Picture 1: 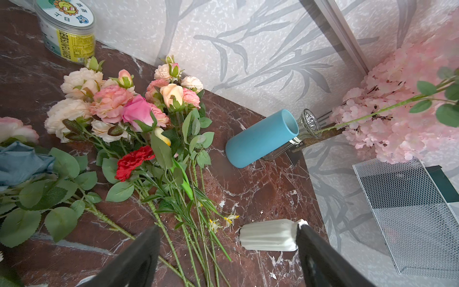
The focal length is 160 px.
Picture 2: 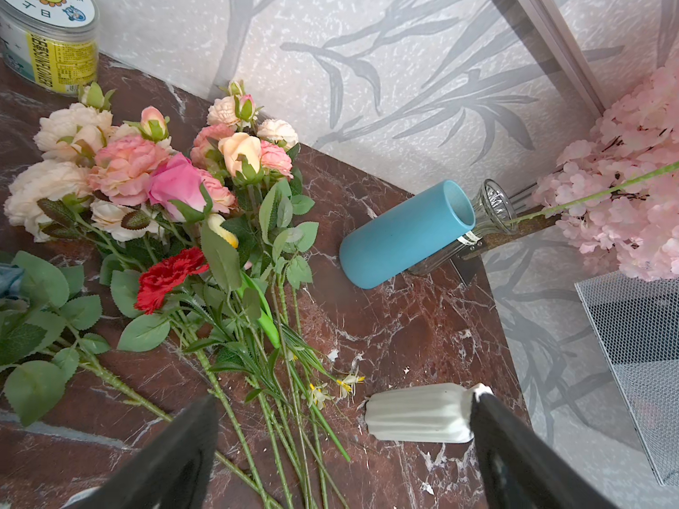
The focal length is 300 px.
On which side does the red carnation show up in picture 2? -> Left
